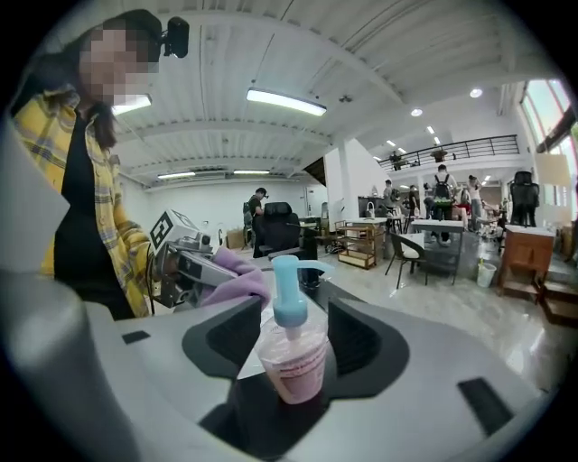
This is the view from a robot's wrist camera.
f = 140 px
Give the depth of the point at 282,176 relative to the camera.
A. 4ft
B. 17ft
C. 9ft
B.
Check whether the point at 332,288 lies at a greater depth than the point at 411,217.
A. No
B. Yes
A.
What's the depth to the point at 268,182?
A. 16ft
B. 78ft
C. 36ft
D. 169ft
A.
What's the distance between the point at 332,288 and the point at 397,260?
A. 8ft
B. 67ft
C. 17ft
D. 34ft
A.
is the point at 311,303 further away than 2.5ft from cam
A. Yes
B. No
B.
